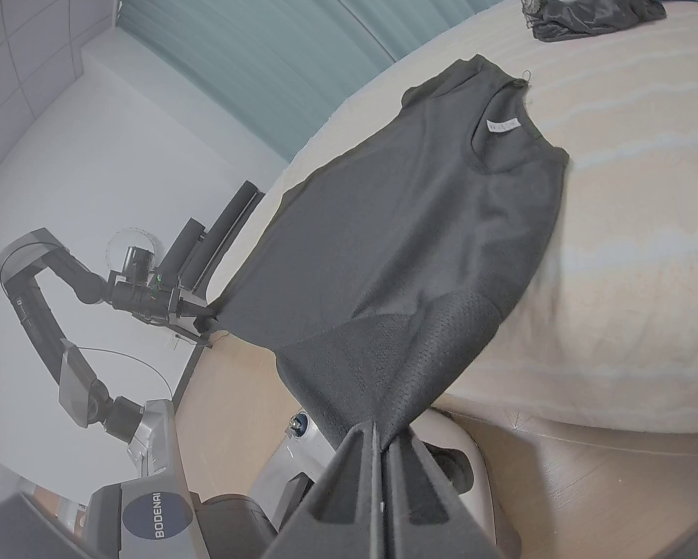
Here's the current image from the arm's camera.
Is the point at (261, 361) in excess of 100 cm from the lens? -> Yes
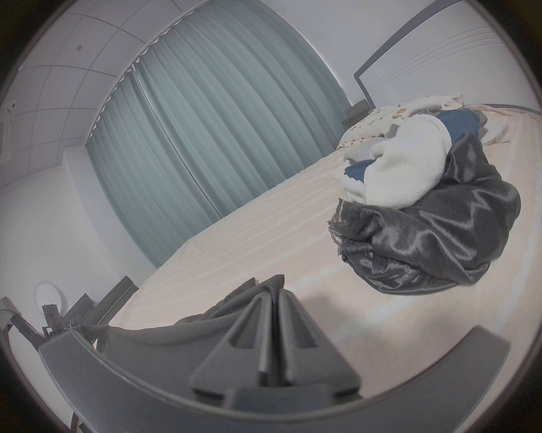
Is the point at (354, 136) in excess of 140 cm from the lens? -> No
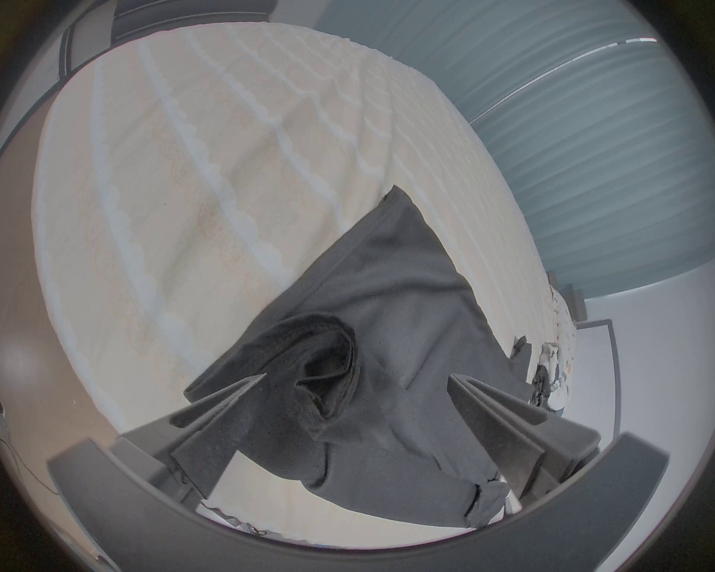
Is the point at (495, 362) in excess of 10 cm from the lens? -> Yes
